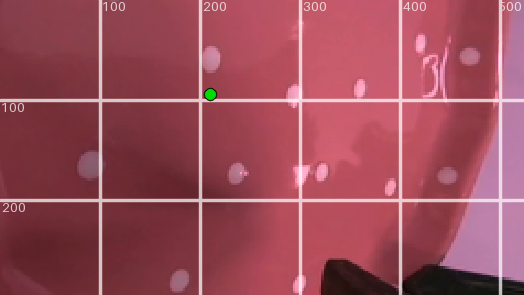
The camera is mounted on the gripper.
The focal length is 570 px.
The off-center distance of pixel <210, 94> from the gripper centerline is 0.011 metres right.
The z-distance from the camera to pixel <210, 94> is 0.144 metres.
